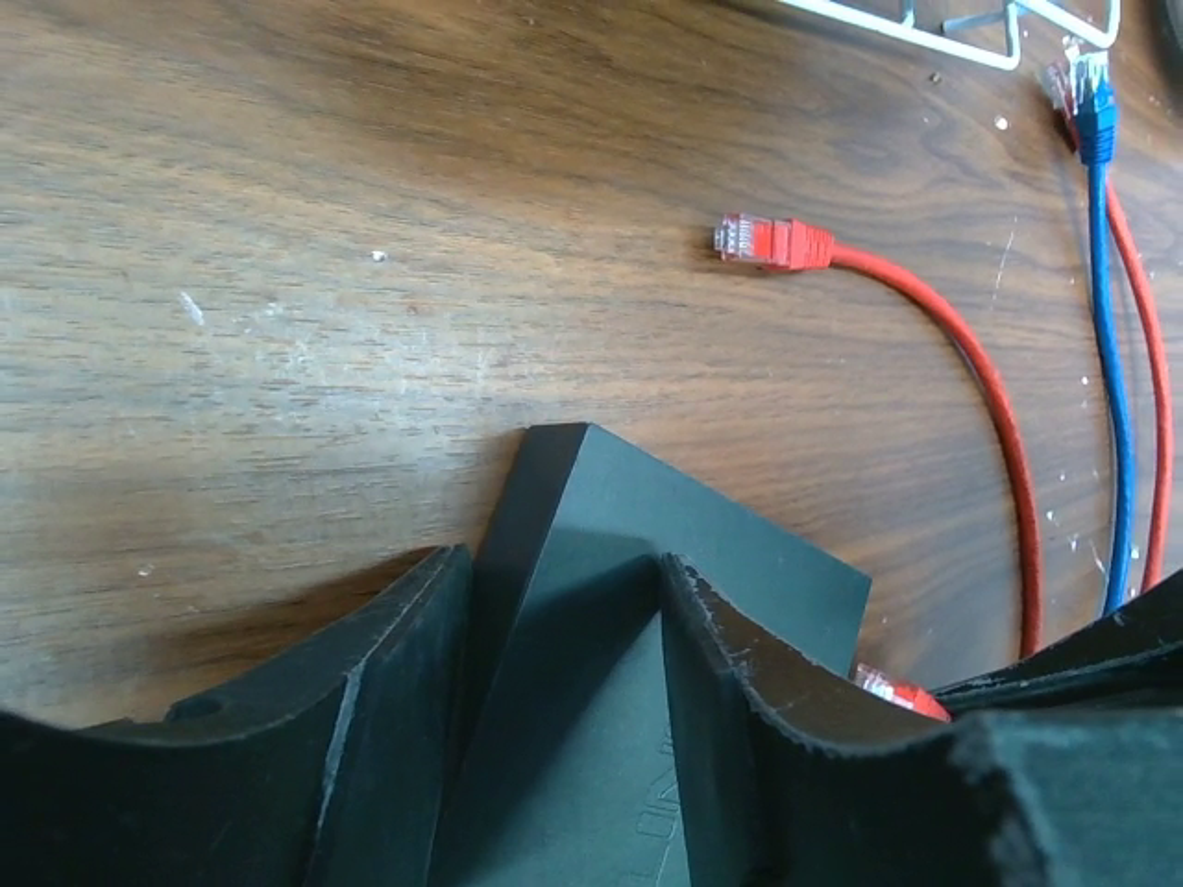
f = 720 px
The red connector at (782, 244) has a width of 1.2 cm.
From where the picture was taken, the red connector at (782, 244) is about 19.3 cm away.
